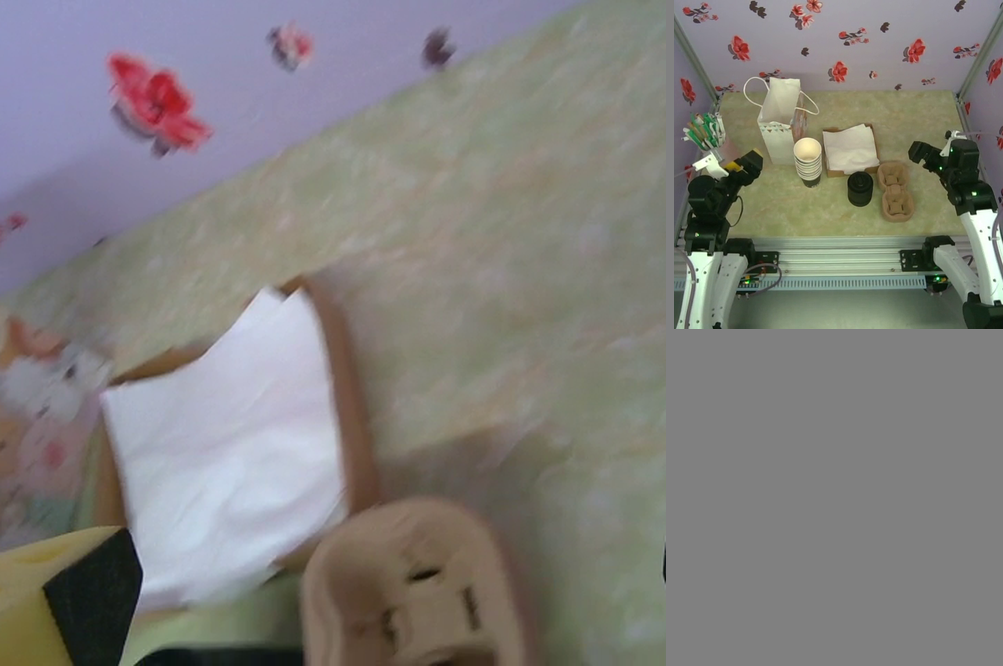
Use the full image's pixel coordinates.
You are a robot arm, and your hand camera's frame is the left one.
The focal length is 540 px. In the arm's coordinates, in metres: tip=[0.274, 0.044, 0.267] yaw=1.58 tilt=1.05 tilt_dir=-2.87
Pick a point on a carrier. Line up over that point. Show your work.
Carrier: pixel (409, 584)
Where the gripper would land: (602, 622)
Error right in the picture ~ -0.094 m
Error up in the picture ~ 0.021 m
Picture right, in the arm's axes = (cos(yaw), sin(yaw)) = (cos(1.58), sin(1.58)) = (-0.009, 1.000)
Picture up, in the arm's axes = (-sin(yaw), cos(yaw)) = (-1.000, -0.009)
Move = error right * picture right + error up * picture up = -0.094 * (-0.009, 1.000) + 0.021 * (-1.000, -0.009) = (-0.020, -0.094) m
Goal = tip + move = (0.274, 0.044) + (-0.020, -0.094) = (0.254, -0.050) m
Distance to move = sqrt((-0.020)**2 + (-0.094)**2) = 0.096 m
Lined up before the move (within 0.02 m)? 0.096 >= 0.02, so no
